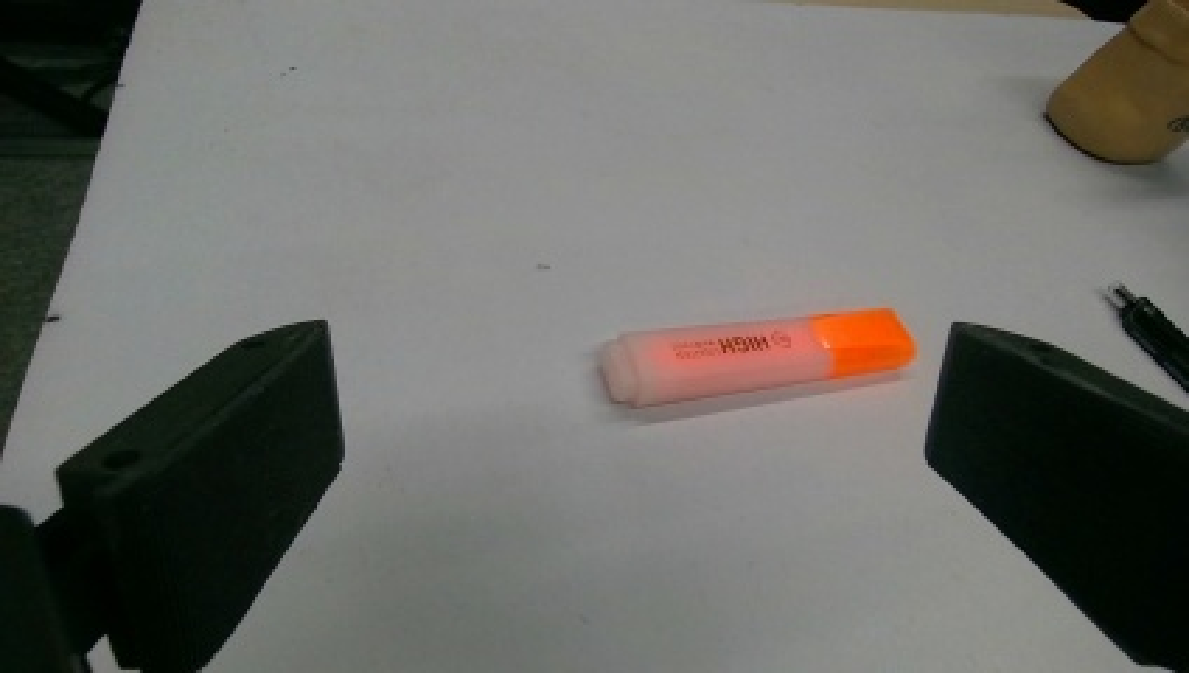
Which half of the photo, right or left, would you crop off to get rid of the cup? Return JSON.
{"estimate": "right"}
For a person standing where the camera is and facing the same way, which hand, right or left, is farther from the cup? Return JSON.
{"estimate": "left"}
